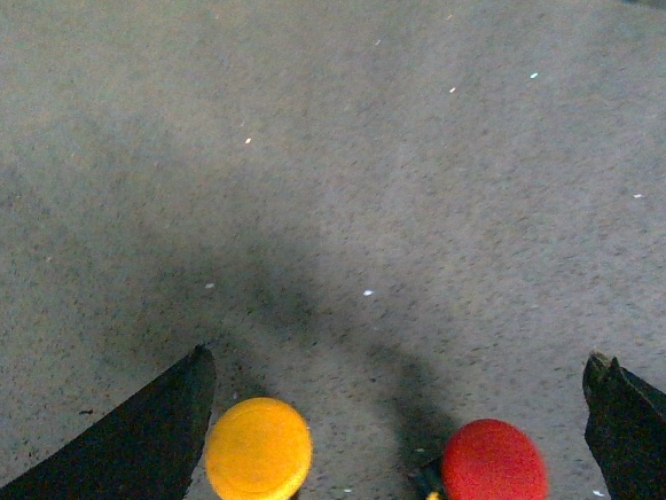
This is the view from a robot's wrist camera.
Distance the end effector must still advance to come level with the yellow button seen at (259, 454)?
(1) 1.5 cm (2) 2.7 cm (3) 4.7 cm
(2) 2.7 cm
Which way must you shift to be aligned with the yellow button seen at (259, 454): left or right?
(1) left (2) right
(1) left
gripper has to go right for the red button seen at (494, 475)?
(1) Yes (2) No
(1) Yes
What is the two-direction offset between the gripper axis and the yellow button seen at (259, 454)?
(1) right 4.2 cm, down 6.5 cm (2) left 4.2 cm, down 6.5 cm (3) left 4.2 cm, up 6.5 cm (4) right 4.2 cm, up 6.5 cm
(2) left 4.2 cm, down 6.5 cm
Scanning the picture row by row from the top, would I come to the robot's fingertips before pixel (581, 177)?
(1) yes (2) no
(2) no
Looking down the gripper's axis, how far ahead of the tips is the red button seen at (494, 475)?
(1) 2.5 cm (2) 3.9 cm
(1) 2.5 cm
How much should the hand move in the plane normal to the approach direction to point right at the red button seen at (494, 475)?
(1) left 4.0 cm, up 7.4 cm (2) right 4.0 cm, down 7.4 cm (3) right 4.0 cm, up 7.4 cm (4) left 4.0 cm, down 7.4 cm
(2) right 4.0 cm, down 7.4 cm
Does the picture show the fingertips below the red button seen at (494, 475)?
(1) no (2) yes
(1) no
